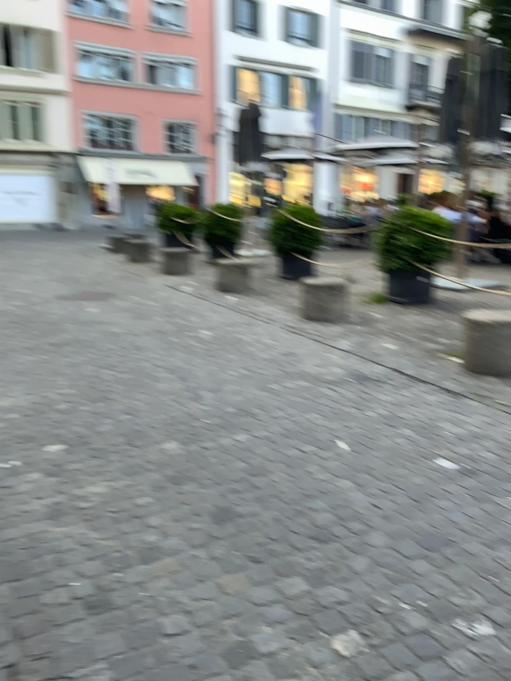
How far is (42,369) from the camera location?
4618mm

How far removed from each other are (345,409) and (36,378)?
2251 millimetres

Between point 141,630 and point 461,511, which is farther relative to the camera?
point 461,511

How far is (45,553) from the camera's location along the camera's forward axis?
89.5 inches

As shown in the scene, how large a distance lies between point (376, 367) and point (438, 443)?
1.60m

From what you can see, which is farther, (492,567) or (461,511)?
(461,511)

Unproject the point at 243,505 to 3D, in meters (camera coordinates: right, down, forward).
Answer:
(-0.05, 0.70, 2.59)

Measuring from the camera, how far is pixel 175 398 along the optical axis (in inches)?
156

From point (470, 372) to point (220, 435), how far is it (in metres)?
2.31

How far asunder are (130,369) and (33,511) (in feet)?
6.84

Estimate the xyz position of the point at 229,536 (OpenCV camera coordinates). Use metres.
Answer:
(-0.10, 0.76, 2.35)

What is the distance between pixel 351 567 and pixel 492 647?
52cm

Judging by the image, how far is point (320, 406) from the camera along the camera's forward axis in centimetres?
381

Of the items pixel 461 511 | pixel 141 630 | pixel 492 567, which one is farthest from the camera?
pixel 461 511

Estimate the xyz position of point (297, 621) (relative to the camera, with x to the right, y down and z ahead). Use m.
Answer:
(0.13, 0.87, 1.88)

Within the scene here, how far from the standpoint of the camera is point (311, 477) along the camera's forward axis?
9.31 feet

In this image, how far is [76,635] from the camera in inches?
72.6

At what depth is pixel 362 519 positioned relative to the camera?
96.6 inches

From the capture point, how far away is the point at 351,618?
1890mm

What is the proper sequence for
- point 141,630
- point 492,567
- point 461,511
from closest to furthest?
1. point 141,630
2. point 492,567
3. point 461,511

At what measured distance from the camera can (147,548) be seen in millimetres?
2289

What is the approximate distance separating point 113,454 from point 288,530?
45.2 inches
